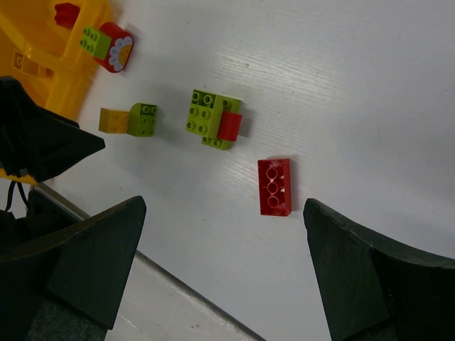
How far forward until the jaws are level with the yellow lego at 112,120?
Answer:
0.201 meters
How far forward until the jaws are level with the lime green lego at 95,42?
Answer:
0.283 meters
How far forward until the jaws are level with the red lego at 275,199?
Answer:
0.096 meters
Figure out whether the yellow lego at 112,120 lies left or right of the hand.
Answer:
left
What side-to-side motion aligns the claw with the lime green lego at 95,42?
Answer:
left by 0.180 meters
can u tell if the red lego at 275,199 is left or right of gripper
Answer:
right
